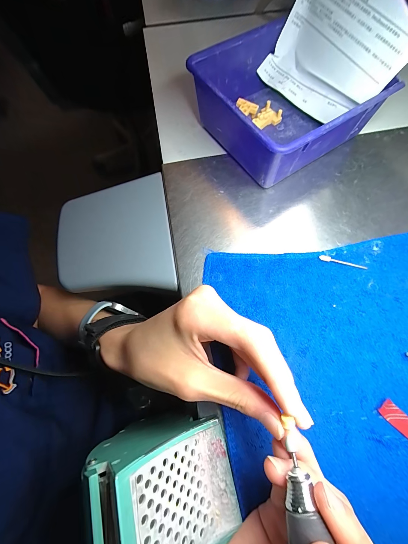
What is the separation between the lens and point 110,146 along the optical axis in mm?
1373

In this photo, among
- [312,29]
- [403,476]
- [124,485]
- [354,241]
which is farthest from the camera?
[312,29]

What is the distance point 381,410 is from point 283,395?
0.126m

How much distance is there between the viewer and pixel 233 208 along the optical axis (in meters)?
0.262

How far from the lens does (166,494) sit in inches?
5.80

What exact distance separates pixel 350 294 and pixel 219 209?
161 mm

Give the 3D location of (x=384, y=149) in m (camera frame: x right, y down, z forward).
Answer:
(0.223, -0.150, 0.278)

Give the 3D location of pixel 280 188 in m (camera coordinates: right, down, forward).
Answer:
(0.090, -0.096, 0.266)

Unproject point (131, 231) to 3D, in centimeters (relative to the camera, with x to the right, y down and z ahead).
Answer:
(-9.3, -5.2, 31.1)

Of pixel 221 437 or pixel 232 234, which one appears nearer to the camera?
pixel 221 437

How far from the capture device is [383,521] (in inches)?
6.19

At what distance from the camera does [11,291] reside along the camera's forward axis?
28.6 centimetres

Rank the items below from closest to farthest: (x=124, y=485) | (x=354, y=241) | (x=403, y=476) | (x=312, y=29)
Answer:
1. (x=124, y=485)
2. (x=403, y=476)
3. (x=354, y=241)
4. (x=312, y=29)

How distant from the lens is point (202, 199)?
0.270 metres

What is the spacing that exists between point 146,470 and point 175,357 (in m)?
0.070

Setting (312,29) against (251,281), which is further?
(312,29)

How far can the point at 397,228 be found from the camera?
0.238 meters

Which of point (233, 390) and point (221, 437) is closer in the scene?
point (233, 390)

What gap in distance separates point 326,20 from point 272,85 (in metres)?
0.072

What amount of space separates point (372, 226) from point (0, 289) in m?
0.419

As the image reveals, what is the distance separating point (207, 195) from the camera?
272mm

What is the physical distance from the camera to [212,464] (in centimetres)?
17.3

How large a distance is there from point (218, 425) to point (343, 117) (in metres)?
0.294
